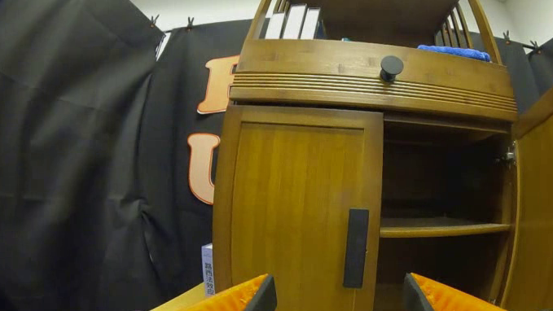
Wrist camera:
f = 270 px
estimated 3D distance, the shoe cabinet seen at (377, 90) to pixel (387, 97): 2.2 centimeters
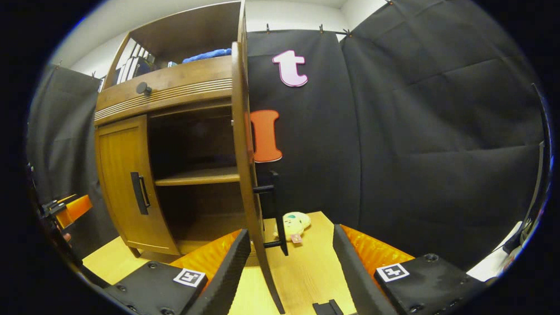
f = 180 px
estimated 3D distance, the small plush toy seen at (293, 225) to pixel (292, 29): 150.3 centimeters
